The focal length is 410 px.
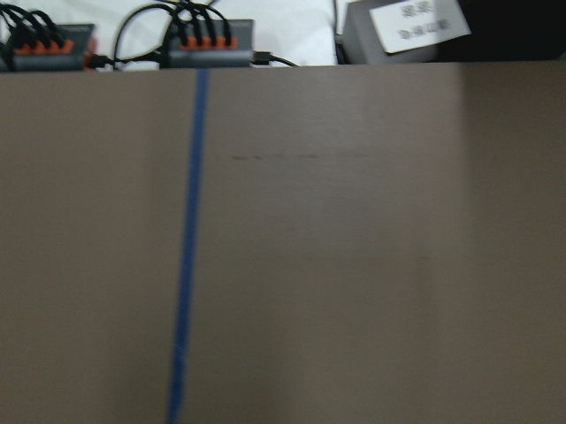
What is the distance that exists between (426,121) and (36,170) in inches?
12.21

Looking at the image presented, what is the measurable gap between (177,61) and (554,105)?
0.325 m

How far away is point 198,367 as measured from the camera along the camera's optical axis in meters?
0.288

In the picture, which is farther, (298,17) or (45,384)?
(298,17)

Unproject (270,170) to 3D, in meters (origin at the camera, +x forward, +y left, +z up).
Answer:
(0.317, 0.011, 0.031)

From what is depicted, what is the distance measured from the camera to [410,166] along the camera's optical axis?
314 mm

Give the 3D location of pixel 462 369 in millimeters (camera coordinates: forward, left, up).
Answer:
(282, -123, -110)

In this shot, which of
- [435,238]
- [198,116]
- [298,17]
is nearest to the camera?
[435,238]

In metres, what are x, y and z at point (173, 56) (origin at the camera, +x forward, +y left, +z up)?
(0.387, 0.104, 0.146)

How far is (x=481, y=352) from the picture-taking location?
0.930ft

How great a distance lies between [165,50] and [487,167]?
303mm

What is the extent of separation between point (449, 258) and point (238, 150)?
17.8 cm

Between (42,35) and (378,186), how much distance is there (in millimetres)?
349

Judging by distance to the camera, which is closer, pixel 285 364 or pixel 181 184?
pixel 285 364

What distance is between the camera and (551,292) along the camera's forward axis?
0.290m

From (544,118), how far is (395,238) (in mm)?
153

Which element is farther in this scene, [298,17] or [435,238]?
[298,17]

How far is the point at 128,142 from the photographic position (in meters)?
0.326

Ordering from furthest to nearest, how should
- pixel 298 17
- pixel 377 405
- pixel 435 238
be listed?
pixel 298 17 → pixel 435 238 → pixel 377 405

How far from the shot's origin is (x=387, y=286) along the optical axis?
0.295 m

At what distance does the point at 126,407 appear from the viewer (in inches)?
11.17

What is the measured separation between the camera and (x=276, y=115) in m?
0.327

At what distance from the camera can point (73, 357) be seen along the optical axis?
0.292 meters
